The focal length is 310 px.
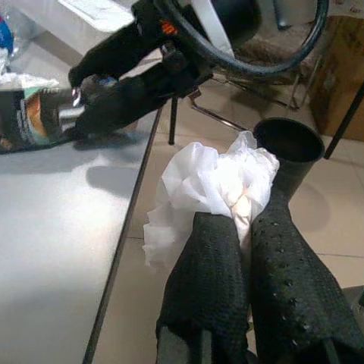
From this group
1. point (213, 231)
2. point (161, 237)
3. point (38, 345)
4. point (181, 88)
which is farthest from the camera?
point (181, 88)

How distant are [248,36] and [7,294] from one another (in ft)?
0.640

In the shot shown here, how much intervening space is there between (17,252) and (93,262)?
0.042 metres

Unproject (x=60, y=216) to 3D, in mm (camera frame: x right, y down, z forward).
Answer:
(-75, 21, 196)

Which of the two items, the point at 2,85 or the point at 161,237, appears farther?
the point at 2,85

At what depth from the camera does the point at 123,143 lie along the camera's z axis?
9.47 inches

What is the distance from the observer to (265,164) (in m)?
0.099

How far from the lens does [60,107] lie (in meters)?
0.215

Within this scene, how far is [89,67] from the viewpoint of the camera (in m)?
0.225

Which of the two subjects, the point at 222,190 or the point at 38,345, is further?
the point at 38,345

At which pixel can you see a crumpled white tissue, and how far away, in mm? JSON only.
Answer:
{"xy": [216, 183], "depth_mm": 87}

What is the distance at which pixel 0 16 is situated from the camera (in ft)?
0.904

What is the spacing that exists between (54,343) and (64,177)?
0.343ft

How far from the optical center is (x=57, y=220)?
19.5 centimetres

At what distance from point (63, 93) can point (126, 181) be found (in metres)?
0.074

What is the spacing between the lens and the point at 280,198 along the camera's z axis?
86 millimetres

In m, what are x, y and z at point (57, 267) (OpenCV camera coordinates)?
(-0.068, 0.047, 0.175)

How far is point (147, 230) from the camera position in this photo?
0.109 m
